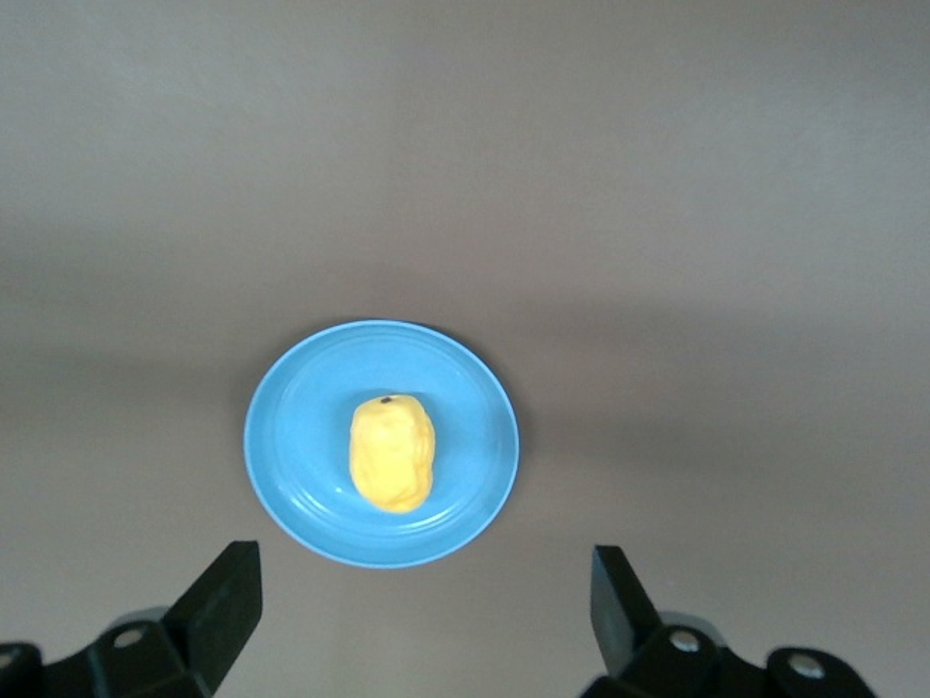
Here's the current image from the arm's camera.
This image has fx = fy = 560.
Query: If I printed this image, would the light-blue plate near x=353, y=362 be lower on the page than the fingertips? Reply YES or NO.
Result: NO.
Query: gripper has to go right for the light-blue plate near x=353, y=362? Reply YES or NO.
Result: NO.
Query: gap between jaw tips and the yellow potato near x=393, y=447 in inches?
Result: 8.6 inches.
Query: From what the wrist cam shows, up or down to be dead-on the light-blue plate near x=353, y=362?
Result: Up.
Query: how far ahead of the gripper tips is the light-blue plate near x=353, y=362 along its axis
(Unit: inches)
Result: 9.8 inches.
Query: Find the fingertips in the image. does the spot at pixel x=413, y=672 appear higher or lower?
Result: Lower.
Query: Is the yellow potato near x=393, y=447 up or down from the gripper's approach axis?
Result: Down.
